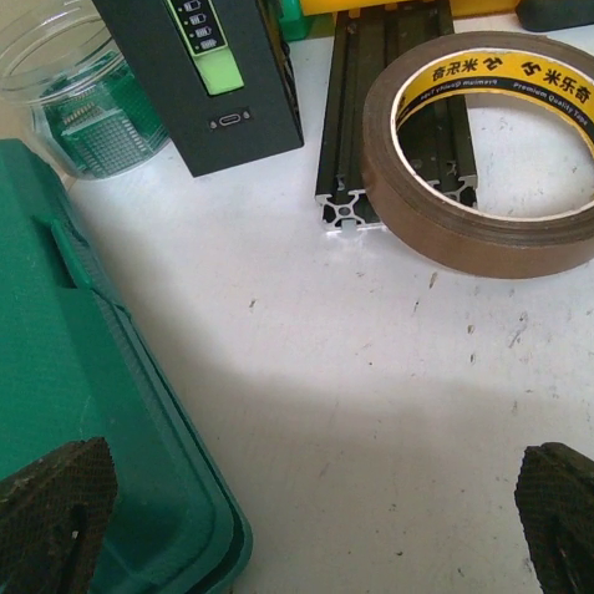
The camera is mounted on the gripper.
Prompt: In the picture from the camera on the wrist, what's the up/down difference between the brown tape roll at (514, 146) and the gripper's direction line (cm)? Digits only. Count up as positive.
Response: 4.3

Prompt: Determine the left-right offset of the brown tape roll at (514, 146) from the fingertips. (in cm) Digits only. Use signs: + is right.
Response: 8.0

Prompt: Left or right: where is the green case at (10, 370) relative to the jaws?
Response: left

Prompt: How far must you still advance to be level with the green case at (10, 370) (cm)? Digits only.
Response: 4.2

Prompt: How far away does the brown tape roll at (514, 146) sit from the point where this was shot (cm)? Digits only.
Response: 20.1

